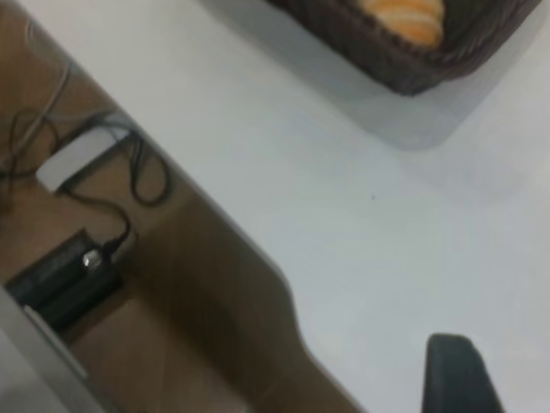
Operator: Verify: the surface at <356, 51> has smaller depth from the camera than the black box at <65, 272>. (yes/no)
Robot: Yes
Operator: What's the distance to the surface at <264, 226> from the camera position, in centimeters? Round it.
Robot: 45 cm
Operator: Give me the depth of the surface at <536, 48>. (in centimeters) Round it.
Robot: 51 cm
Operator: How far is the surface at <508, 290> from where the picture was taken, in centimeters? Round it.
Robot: 44 cm
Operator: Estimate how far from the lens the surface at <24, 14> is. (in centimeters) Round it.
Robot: 51 cm
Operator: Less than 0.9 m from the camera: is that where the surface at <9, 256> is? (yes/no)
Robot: No
